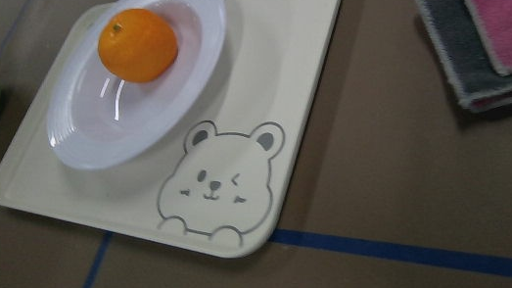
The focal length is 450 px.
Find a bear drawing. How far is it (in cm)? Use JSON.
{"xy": [216, 190], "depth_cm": 36.2}
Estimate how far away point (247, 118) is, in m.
0.382
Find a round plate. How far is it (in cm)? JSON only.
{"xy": [104, 119], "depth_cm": 47.6}
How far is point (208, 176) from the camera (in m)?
0.372
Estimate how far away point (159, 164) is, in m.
0.407
